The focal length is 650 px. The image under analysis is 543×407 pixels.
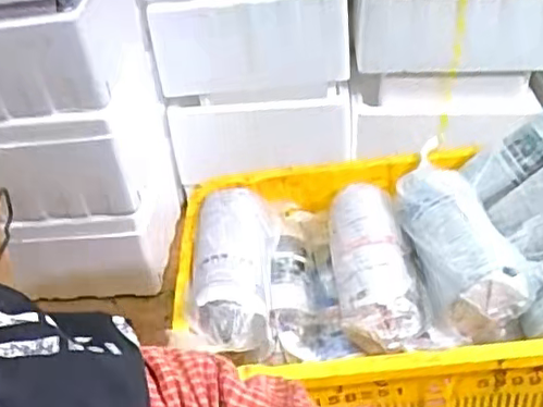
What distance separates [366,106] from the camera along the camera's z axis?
1900 millimetres

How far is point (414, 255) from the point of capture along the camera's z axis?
984 millimetres

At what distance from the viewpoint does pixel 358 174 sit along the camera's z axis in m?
1.096

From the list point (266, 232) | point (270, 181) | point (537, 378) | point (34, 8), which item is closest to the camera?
point (537, 378)

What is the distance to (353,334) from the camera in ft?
2.839

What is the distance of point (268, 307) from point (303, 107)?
106.1 centimetres

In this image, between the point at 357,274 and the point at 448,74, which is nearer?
the point at 357,274

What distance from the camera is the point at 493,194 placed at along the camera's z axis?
1010 millimetres

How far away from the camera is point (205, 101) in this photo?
6.548 feet

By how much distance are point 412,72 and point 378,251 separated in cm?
100.3

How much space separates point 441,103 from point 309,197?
0.913m

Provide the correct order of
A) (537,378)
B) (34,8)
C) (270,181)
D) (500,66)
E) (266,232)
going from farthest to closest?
(500,66) > (34,8) > (270,181) > (266,232) > (537,378)

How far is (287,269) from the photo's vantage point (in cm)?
102.7

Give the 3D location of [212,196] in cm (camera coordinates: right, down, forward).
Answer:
(-10.0, -1.2, 110.6)

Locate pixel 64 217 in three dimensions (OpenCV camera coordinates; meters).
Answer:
(-0.599, 0.039, 1.880)

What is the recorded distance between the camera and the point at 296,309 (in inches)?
37.70

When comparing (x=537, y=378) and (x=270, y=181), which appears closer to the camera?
(x=537, y=378)

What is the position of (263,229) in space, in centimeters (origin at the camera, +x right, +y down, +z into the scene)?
(-1.2, 4.0, 101.0)

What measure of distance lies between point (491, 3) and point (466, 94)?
33.1 centimetres

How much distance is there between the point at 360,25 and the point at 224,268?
923 mm

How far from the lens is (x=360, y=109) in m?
1.906

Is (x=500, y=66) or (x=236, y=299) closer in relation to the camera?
(x=236, y=299)

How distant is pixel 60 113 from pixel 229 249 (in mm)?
957
